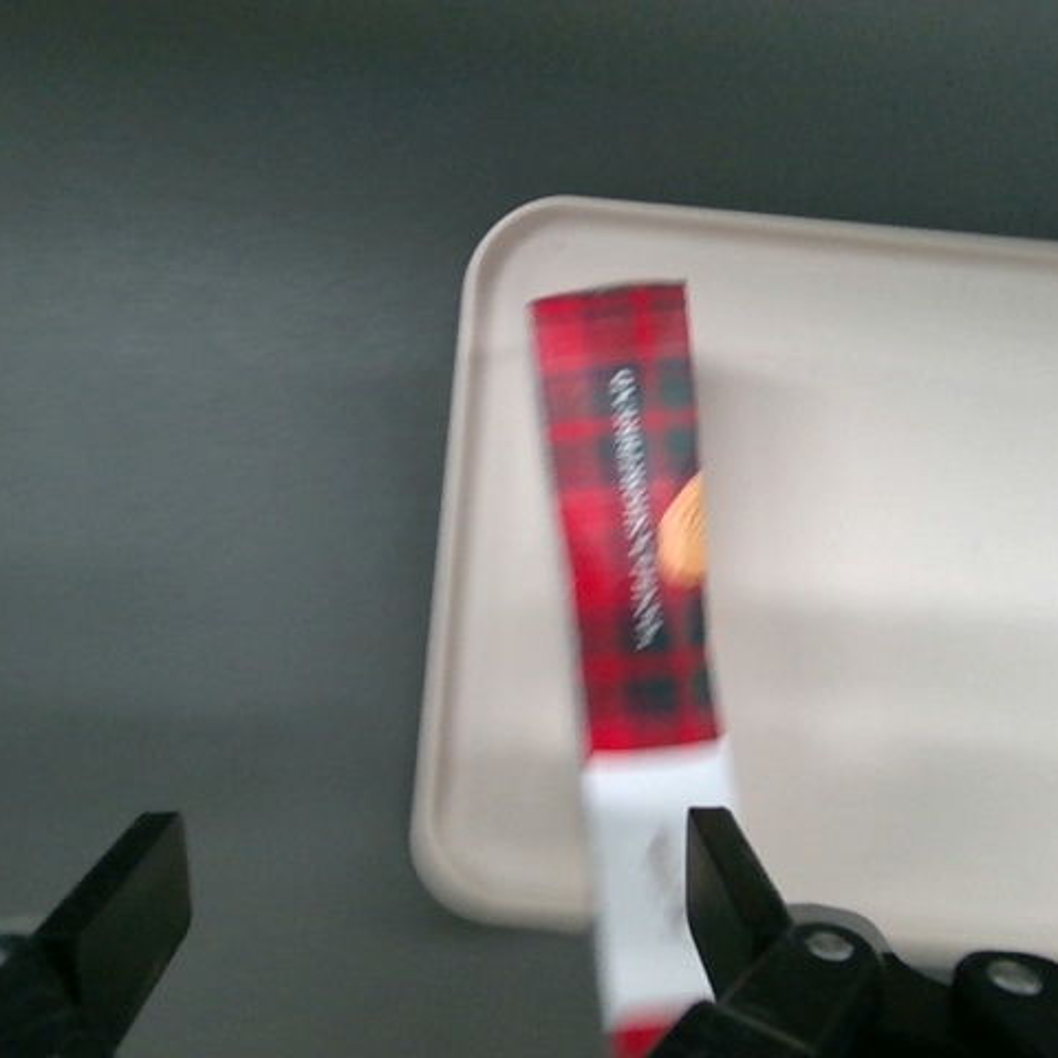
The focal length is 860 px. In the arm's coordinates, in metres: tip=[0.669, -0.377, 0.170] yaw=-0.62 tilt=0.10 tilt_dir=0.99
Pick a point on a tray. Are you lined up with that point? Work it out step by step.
Tray: pixel (951, 417)
Going straight down, the gripper lands at: (461, 647)
Offset right in the image ≈ 0.186 m
Offset up in the image ≈ 0.086 m
Image right, in the arm's axes = (cos(yaw), sin(yaw)) = (cos(-0.62), sin(-0.62)) = (0.814, -0.581)
Image up, in the arm's axes = (-sin(yaw), cos(yaw)) = (0.581, 0.814)
Move = offset right × image right + offset up × image up = 0.186 × (0.814, -0.581) + 0.086 × (0.581, 0.814) = (0.201, -0.038) m
Target = tip + move = (0.669, -0.377) + (0.201, -0.038) = (0.870, -0.415) m
Distance to move = √(0.201² + (-0.038)²) = 0.205 m
Lined up (within 0.02 m)? 0.205 ≥ 0.02, so no
